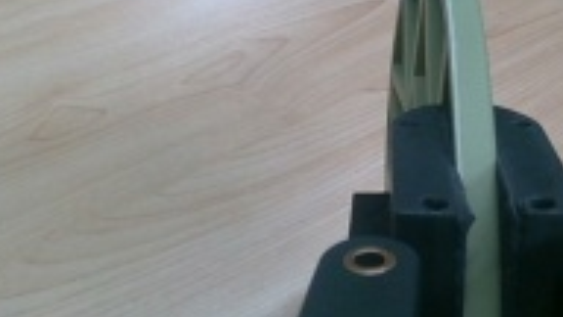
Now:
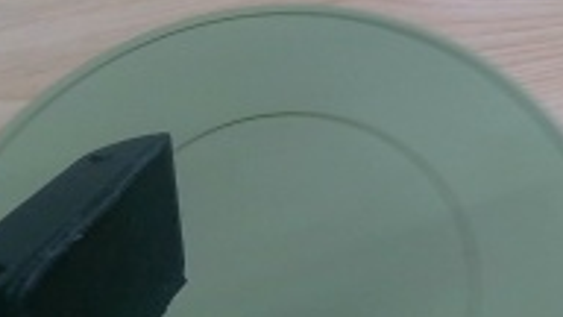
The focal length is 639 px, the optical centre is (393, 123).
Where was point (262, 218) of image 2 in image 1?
out of view
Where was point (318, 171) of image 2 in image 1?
out of view
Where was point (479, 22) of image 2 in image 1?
out of view
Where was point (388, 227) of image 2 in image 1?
out of view
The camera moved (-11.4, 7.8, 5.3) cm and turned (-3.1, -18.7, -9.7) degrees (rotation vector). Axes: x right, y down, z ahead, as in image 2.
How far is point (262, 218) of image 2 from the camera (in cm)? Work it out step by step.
Match in image 1: out of view, so can't triangulate
Depth ≈ 15.2 cm
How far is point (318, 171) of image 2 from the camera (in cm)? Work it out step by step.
Match in image 1: out of view, so can't triangulate
Depth ≈ 16.0 cm
